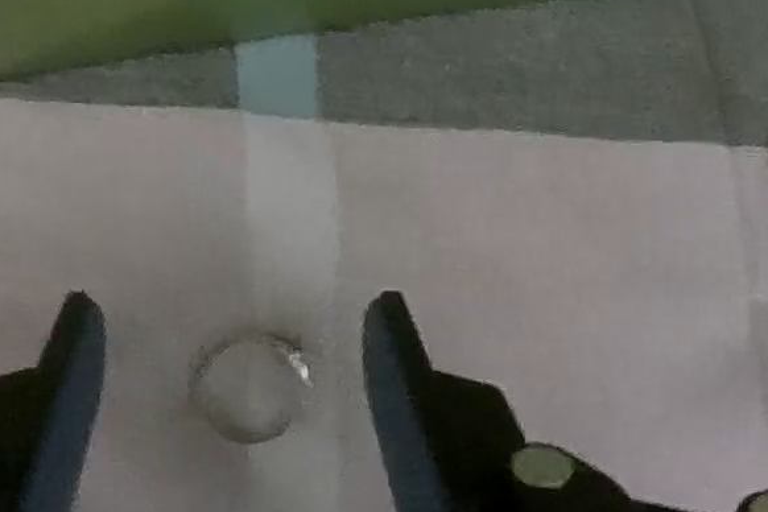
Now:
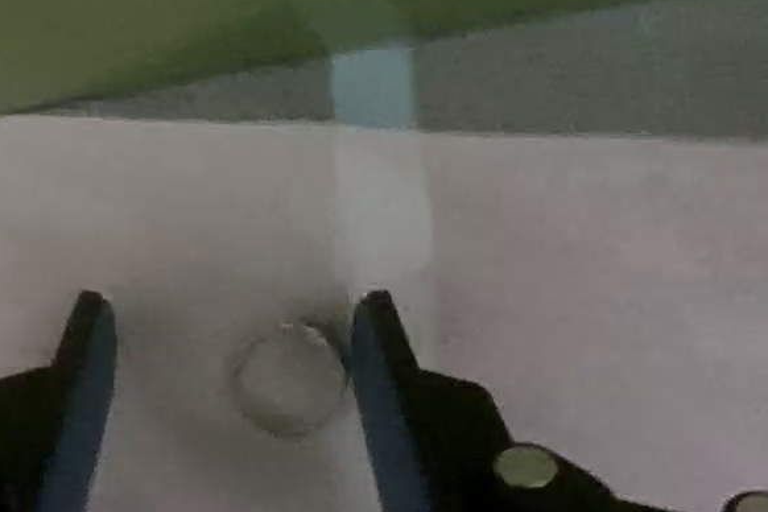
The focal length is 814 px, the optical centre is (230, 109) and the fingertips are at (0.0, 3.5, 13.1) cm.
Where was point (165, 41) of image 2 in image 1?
[81, 26]
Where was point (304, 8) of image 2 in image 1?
out of view
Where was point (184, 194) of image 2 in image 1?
[99, 178]
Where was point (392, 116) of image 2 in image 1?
[298, 106]
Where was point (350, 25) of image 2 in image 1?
[258, 16]
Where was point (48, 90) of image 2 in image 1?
out of view
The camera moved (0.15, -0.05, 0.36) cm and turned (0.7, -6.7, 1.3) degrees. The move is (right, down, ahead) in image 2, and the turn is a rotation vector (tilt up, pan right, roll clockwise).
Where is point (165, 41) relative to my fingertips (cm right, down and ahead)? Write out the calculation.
In image 1: (81, 26)
Lens distortion: too large to triangulate
Estimated depth ≈ 12.7 cm
Right of the camera = (x − centre x) × depth ÷ focal length = (165 − 230) × 12.7 ÷ 814 = -1.0 cm
Down from the camera = (y − centre y) × depth ÷ focal length = (41 − 109) × 12.7 ÷ 814 = -1.1 cm
Offset = (right, down, depth) − fingertips = (-1.0, -1.1, 12.7) − (0.0, 3.5, 13.1) = (-1.0, -4.6, -0.4) cm
Is that point where the fingertips would close? no
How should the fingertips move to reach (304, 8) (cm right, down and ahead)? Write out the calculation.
In image 1: out of view, so can't triangulate
Estimated depth ≈ 12.5 cm
Right of the camera = (x − centre x) × depth ÷ focal length = (304 − 230) × 12.5 ÷ 814 = 1.1 cm
Down from the camera = (y − centre y) × depth ÷ focal length = (8 − 109) × 12.5 ÷ 814 = -1.6 cm
Offset = (right, down, depth) − fingertips = (1.1, -1.6, 12.5) − (0.0, 3.5, 13.1) = (1.1, -5.1, -0.6) cm
Is that point where the fingertips would close? no
